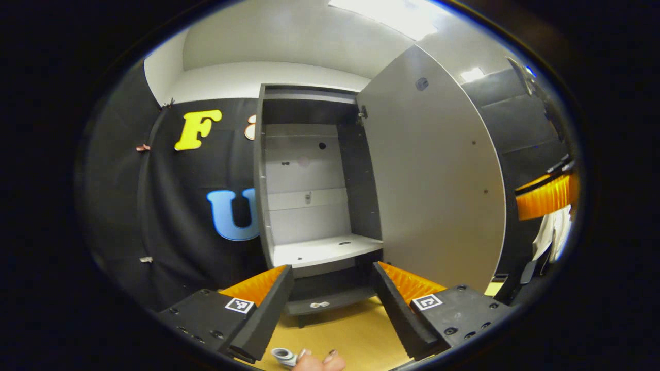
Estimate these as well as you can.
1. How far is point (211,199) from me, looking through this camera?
29 inches
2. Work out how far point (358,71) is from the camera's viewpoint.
61 inches
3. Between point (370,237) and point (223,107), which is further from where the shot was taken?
point (223,107)
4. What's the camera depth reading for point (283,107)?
21 inches
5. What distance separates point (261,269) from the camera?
30 inches
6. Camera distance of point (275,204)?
27 inches
